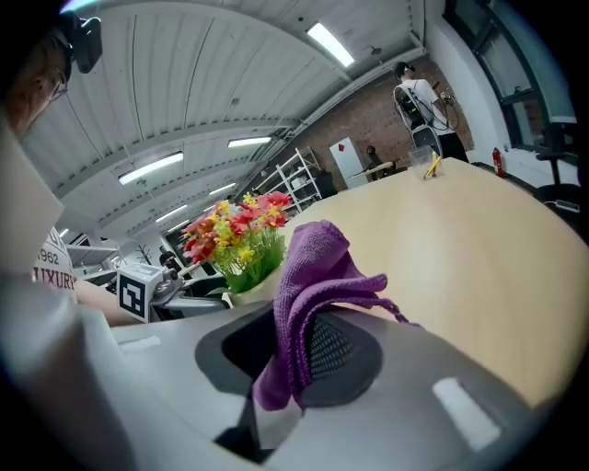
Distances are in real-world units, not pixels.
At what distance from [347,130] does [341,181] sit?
1459 mm

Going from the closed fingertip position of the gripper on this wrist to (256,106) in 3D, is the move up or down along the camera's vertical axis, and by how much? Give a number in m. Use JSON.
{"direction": "up", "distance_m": 2.761}

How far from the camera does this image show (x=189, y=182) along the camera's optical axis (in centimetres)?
354.7

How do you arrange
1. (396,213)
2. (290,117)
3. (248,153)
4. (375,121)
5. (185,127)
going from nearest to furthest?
(396,213), (185,127), (375,121), (290,117), (248,153)

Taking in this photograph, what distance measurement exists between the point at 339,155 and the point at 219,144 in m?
3.039

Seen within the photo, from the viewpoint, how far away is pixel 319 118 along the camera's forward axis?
3285 millimetres

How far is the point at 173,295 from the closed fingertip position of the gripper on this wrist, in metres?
0.178

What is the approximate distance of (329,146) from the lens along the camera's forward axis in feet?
11.830

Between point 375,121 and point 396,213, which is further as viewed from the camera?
point 375,121

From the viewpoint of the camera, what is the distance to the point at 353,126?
2.891 m

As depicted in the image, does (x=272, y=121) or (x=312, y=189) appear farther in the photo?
(x=312, y=189)

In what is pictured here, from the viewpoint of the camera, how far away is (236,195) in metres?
5.516

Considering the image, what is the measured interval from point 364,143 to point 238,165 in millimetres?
4099

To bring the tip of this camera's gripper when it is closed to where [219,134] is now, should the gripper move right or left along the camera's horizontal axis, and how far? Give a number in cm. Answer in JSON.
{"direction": "left", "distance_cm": 158.6}

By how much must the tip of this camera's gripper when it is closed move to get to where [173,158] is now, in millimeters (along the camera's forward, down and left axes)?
(1787, -1413, 2127)

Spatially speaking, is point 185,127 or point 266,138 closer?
point 185,127

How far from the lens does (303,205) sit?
4991mm

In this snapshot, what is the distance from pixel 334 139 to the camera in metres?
3.393

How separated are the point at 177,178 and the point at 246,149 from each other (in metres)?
2.334

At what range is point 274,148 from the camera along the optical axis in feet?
14.532

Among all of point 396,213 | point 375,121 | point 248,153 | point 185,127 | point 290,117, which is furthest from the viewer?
point 248,153

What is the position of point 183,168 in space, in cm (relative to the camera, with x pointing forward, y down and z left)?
(299.5, -174.2, 288.9)

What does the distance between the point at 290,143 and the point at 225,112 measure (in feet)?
8.824

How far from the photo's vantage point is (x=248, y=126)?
8.656ft

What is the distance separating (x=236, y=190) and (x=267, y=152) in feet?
6.801

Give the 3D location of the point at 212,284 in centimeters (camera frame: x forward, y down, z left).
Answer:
(21.5, 8.9, 13.7)

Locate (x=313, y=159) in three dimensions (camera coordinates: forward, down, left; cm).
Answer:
(408.5, -234.7, -70.1)
